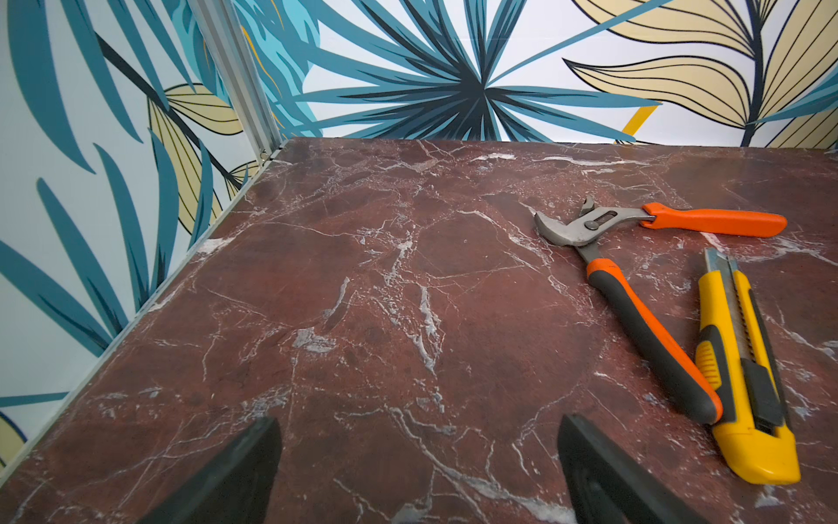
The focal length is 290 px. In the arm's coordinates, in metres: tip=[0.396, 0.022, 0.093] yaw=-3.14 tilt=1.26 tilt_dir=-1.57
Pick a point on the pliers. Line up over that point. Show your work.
Pliers: at (585, 228)
Where the gripper would land: (418, 485)
Gap right in the picture ≈ 0.145 m
Gap up in the picture ≈ 0.168 m
Picture right, in the arm's axes = (cos(yaw), sin(yaw)) = (cos(-3.14), sin(-3.14)) = (-1.000, -0.002)
Picture up, in the arm's axes = (-sin(yaw), cos(yaw)) = (0.002, -1.000)
Move = gap right * picture right + gap up * picture up = 0.145 * (-1.000, -0.002) + 0.168 * (0.002, -1.000) = (-0.145, -0.168) m
Target = tip + move = (0.396, 0.022) + (-0.145, -0.168) = (0.251, -0.146) m
Length of the move = sqrt((-0.145)^2 + (-0.168)^2) = 0.222 m
Lined up to begin with (within 0.02 m)? 0.222 >= 0.02, so no
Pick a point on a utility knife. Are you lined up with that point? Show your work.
Utility knife: at (743, 385)
Where the gripper would land: (418, 485)
Gap right in the picture ≈ 0.179 m
Gap up in the picture ≈ 0.038 m
Picture right, in the arm's axes = (cos(yaw), sin(yaw)) = (cos(-3.14), sin(-3.14)) = (-1.000, -0.002)
Picture up, in the arm's axes = (-sin(yaw), cos(yaw)) = (0.002, -1.000)
Move = gap right * picture right + gap up * picture up = 0.179 * (-1.000, -0.002) + 0.038 * (0.002, -1.000) = (-0.179, -0.038) m
Target = tip + move = (0.396, 0.022) + (-0.179, -0.038) = (0.217, -0.016) m
Length of the move = sqrt((-0.179)^2 + (-0.038)^2) = 0.183 m
Lined up (within 0.02 m)? 0.183 >= 0.02, so no
